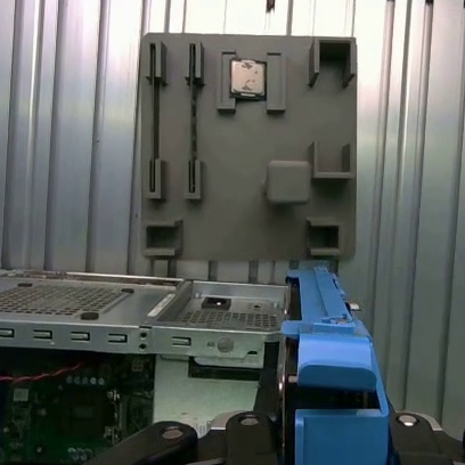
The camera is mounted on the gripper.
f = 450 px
Find the true width of the grey fixture tray near (250, 116). No need to be exact. Spell it out. Answer: two hundred millimetres
